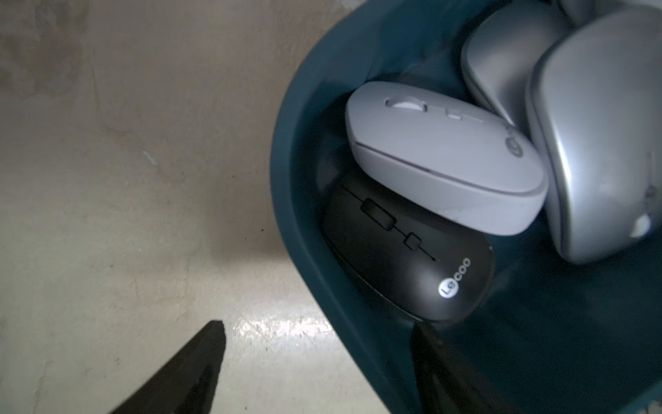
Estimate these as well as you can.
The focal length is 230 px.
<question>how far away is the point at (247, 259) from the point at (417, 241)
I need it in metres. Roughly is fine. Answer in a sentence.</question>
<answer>Measured in 3D, the distance from the point at (417, 241) to the point at (247, 259) is 0.09 m.</answer>
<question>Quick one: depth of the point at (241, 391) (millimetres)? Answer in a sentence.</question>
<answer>Along the camera's viewing axis, the point at (241, 391) is 136 mm out.</answer>
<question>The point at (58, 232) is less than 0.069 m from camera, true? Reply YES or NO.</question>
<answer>NO</answer>
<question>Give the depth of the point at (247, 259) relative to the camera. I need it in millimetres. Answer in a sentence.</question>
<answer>The distance between the lens and the point at (247, 259) is 128 mm.</answer>
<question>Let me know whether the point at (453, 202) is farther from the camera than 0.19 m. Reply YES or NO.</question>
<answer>NO</answer>
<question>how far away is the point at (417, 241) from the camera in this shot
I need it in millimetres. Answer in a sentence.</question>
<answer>The distance between the lens and the point at (417, 241) is 104 mm.</answer>
